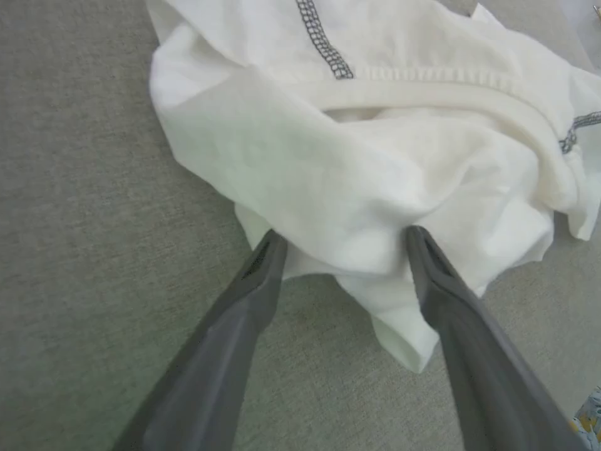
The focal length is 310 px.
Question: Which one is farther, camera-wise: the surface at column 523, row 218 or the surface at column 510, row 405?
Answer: surface at column 523, row 218

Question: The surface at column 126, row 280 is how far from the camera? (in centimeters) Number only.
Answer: 11.0

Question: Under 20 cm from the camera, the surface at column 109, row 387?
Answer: yes

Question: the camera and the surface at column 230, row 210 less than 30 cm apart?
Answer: yes

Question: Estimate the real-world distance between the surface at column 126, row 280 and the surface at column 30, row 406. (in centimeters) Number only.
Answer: 4.3

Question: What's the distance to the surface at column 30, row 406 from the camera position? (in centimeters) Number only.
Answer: 9.6

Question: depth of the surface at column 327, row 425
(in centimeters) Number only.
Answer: 12.5

